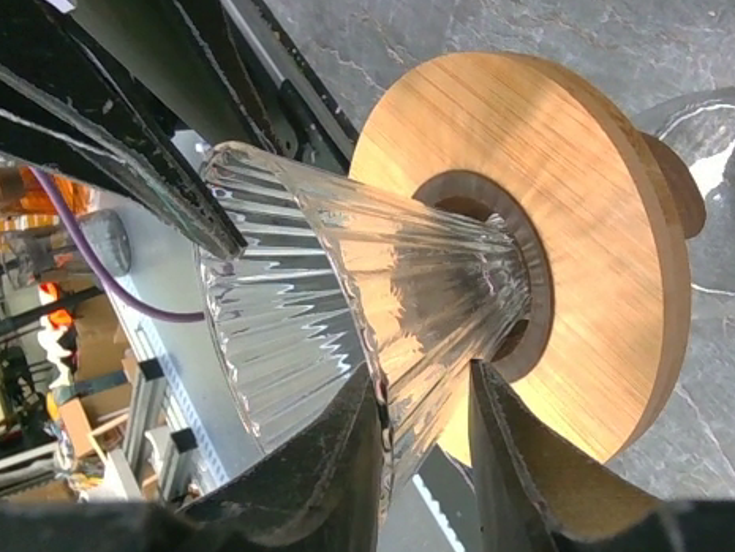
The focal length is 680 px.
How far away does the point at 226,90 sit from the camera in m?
0.158

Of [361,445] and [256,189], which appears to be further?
[256,189]

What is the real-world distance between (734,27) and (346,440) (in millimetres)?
240

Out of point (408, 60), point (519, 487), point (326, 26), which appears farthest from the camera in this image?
point (326, 26)

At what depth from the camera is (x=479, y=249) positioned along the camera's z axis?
0.170 meters

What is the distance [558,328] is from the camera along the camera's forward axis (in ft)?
0.537

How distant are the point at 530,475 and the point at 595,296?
8.0cm

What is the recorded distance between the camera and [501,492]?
8.3 centimetres

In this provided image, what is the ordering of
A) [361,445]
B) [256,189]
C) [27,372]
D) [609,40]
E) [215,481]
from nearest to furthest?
[361,445] → [256,189] → [609,40] → [215,481] → [27,372]

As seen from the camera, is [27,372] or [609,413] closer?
[609,413]

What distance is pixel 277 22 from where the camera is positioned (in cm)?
51.7

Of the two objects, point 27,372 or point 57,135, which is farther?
point 27,372

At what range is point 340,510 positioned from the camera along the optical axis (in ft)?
0.241

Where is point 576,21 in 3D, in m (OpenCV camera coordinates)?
(0.096, -0.117, 0.307)

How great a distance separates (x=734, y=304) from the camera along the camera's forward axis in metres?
0.271

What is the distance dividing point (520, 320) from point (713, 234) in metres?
0.146

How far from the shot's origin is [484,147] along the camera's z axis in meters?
0.172

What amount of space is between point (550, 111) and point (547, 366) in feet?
0.206

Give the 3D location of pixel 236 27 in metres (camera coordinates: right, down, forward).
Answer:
(-0.102, -0.197, 0.560)

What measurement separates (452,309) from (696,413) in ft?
0.652

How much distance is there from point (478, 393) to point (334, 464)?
0.127 feet

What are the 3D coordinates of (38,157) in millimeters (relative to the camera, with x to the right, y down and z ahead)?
(-77, -28, 171)

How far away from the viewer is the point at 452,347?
0.155 meters
